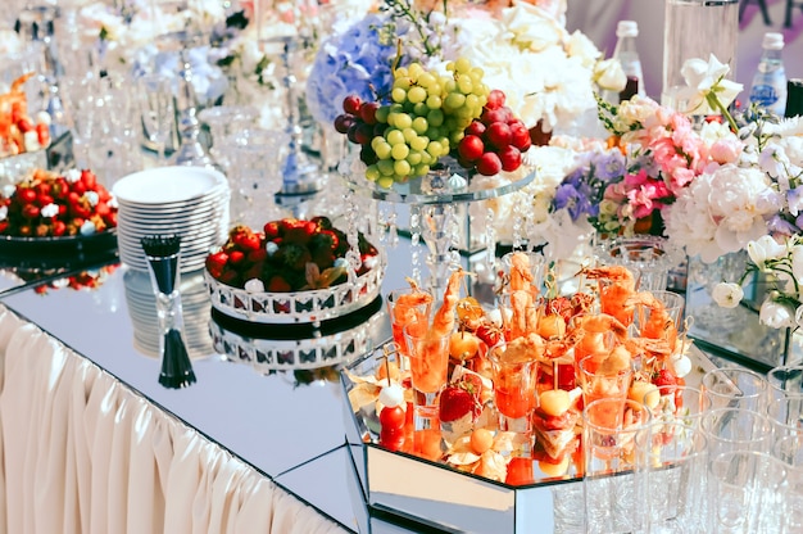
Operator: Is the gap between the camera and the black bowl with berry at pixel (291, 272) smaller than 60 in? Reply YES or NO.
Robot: NO
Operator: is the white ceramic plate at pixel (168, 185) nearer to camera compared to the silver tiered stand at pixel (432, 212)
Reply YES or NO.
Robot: NO
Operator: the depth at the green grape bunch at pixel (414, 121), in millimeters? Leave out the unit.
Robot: 2065
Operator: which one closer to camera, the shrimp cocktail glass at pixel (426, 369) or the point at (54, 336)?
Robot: shrimp cocktail glass at pixel (426, 369)
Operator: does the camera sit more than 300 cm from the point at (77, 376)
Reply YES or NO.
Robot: NO
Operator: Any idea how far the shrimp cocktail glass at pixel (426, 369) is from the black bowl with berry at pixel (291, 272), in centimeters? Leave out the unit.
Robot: 46.1
